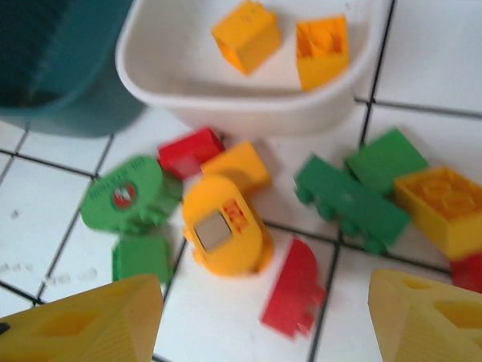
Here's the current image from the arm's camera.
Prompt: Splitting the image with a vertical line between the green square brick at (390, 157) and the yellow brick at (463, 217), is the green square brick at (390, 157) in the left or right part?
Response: left

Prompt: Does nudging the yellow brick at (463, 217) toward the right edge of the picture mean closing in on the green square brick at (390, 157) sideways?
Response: no

